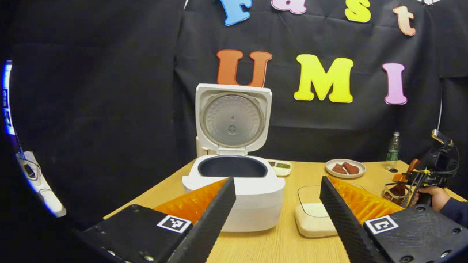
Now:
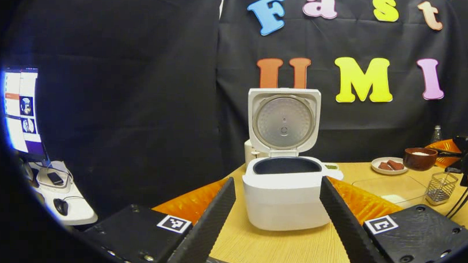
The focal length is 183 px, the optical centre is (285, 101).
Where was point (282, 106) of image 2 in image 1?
[231, 104]
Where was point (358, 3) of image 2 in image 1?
[331, 1]
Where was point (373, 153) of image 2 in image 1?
[328, 154]
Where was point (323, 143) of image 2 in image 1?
[277, 140]
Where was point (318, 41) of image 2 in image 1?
[282, 36]
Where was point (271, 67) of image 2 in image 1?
[231, 59]
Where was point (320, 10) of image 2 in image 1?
[289, 4]
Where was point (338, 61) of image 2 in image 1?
[300, 58]
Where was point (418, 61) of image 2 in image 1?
[384, 65]
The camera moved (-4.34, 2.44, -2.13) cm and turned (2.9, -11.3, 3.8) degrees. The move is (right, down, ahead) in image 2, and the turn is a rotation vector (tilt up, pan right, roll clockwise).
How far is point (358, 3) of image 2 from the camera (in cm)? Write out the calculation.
Same point in image 1: (331, 1)
Lens distortion: too large to triangulate
Depth by eye ≈ 99.1 cm
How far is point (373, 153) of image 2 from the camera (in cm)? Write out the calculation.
Same point in image 1: (328, 154)
Lens distortion: too large to triangulate
Depth by eye ≈ 94.2 cm
